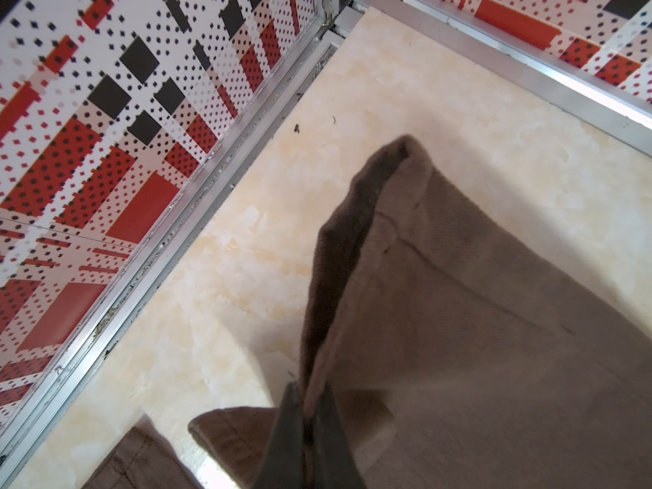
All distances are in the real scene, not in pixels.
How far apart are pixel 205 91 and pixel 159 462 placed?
0.277m

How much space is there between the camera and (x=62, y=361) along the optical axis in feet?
0.832

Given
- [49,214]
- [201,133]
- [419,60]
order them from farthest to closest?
[201,133], [419,60], [49,214]

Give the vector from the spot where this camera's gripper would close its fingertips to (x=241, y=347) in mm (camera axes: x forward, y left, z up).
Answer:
(107, 57, -23)

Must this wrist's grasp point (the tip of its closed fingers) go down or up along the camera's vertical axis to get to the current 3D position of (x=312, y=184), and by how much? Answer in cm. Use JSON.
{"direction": "up", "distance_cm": 9.5}

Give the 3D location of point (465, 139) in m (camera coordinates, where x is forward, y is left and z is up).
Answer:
(0.223, -0.108, 0.077)

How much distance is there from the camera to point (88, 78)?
15.4cm

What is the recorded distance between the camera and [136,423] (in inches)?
7.75

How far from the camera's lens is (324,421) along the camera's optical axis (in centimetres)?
7.4

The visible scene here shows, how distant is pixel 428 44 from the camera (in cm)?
23.8

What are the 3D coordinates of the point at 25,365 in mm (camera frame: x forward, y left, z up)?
(231, 275, -104)

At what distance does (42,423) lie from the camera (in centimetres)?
23.6

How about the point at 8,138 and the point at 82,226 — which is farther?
the point at 82,226

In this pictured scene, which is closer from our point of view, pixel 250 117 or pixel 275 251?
pixel 275 251

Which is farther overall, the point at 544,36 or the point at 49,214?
the point at 544,36

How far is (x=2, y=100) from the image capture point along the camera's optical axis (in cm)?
12.8

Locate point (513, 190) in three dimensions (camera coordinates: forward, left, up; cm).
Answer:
(21.5, -13.8, 3.8)

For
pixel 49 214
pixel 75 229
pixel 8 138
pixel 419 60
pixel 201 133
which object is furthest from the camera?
pixel 201 133

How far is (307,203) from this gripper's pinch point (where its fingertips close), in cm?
14.8

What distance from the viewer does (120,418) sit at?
19.8 centimetres

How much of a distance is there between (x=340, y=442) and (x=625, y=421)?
6.40 inches

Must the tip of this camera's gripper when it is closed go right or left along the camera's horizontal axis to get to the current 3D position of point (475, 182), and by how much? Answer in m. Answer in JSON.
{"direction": "right", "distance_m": 0.120}

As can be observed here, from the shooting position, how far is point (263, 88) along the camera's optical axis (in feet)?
0.955

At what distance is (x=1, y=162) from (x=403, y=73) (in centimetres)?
27.9

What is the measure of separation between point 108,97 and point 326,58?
0.624 feet

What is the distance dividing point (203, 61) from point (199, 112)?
0.040m

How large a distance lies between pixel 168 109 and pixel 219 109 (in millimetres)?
58
